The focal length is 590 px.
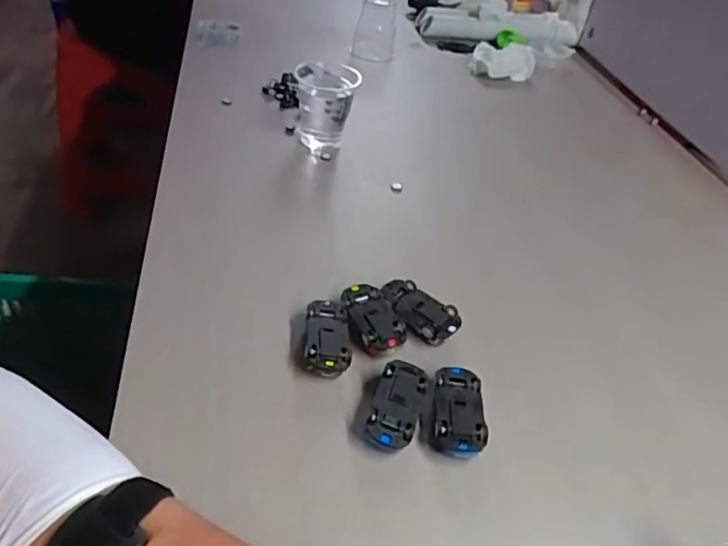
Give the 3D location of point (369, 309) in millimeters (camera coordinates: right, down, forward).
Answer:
(3, 27, 434)

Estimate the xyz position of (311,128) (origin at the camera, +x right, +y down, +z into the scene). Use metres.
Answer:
(-0.057, -0.154, 0.631)

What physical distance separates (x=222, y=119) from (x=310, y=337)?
1.214 ft

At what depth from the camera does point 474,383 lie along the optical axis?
0.397m

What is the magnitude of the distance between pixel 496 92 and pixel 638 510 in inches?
22.54

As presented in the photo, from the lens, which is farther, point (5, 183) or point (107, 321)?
point (5, 183)

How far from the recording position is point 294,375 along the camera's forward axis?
399 millimetres

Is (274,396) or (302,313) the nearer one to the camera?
(274,396)

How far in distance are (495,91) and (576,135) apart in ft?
0.445

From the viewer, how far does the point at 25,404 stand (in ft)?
1.003

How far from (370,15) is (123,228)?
3.251ft

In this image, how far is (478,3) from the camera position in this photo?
0.873m

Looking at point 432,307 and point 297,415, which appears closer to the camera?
point 297,415

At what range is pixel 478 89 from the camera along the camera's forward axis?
0.793 meters

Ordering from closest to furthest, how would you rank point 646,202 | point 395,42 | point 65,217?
point 646,202
point 395,42
point 65,217

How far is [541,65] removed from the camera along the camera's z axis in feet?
2.815

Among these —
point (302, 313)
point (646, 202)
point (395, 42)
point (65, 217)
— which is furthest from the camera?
point (65, 217)

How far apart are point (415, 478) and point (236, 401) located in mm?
121

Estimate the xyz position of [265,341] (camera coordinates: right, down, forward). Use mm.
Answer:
(-70, 49, 417)

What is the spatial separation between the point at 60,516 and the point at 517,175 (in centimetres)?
53.9

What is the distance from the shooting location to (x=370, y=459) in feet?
1.192

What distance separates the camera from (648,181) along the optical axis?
26.29 inches

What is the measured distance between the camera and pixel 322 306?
0.431m
